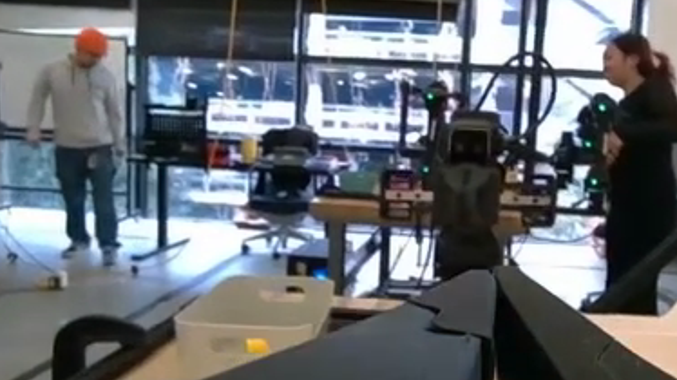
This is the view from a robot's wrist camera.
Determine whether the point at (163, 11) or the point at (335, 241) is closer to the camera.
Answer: the point at (335, 241)
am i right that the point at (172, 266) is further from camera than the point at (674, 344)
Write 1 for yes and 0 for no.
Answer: 1
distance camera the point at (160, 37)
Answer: 5.05 m
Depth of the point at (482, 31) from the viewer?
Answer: 4.43 m
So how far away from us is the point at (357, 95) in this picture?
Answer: 4.64 m
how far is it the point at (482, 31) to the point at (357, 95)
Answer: 1.09 m
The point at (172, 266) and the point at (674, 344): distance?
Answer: 4.10 m
